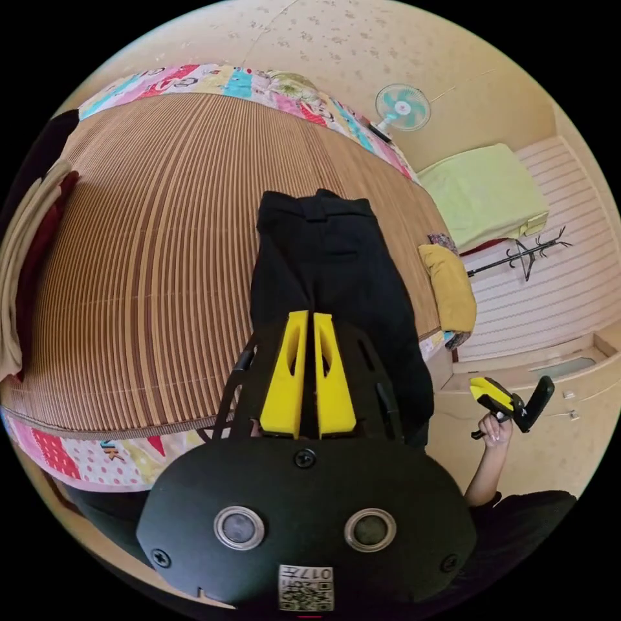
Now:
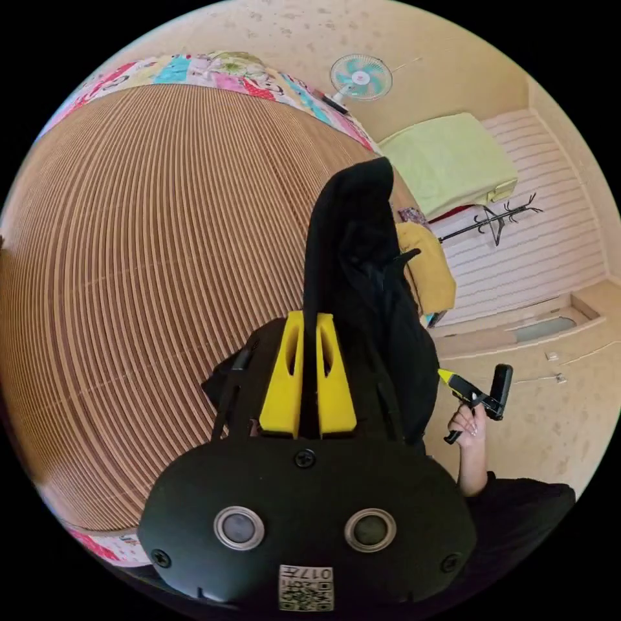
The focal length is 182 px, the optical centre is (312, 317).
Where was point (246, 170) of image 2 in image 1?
[302, 187]
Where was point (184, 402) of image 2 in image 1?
[235, 330]
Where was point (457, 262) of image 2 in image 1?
[487, 297]
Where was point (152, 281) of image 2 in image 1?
[231, 247]
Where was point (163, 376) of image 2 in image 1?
[226, 308]
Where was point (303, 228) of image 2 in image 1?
hidden
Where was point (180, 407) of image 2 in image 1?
[230, 333]
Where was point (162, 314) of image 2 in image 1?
[235, 268]
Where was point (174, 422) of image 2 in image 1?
[222, 343]
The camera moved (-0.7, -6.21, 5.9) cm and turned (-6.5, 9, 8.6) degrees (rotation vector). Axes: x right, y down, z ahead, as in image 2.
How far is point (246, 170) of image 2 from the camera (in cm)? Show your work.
Same point in image 1: (302, 187)
Lens distortion: too large to triangulate
Depth ≈ 20.9 cm
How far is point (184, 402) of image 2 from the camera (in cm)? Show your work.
Same point in image 1: (235, 330)
Lens distortion: too large to triangulate
Depth ≈ 12.1 cm
